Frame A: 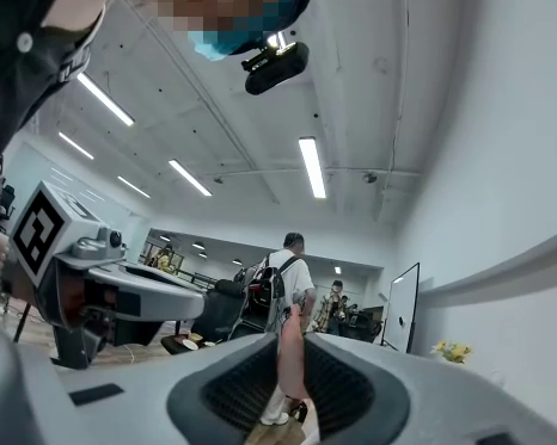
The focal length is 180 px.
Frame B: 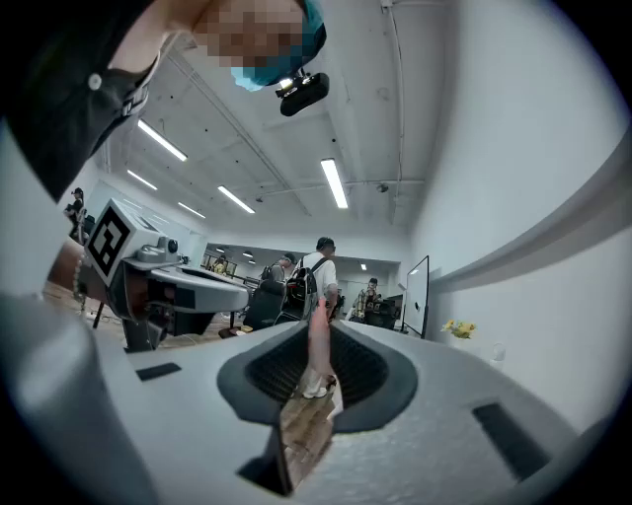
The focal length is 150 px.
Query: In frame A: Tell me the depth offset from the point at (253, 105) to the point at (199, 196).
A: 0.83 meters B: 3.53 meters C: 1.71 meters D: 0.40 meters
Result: B
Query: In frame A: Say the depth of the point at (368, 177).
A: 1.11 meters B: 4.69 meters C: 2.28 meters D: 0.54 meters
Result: C
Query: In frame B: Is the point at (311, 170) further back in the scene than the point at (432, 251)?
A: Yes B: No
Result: A
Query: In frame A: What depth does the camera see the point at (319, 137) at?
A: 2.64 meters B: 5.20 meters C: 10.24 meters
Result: A
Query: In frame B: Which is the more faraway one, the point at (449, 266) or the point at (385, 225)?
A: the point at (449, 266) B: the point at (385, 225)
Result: B
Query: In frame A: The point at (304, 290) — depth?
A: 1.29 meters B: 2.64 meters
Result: A
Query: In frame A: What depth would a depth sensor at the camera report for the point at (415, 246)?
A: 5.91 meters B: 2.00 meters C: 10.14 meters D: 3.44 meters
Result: B
